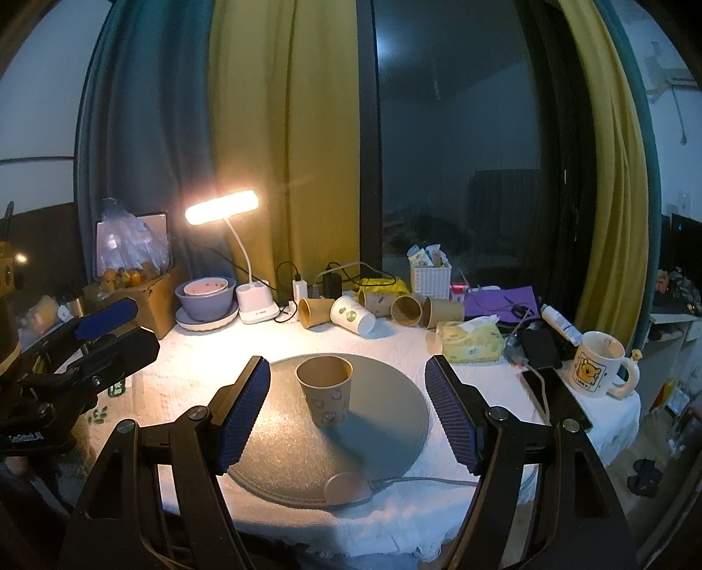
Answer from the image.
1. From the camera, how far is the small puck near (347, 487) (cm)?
23.3 centimeters
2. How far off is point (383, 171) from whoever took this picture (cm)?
71.8 centimeters
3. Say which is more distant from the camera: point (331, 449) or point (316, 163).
point (316, 163)
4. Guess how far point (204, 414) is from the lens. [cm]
6.9 centimeters
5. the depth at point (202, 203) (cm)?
46.1 centimeters
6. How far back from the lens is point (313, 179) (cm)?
61.3 centimeters
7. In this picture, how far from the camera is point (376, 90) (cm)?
60.8 centimeters
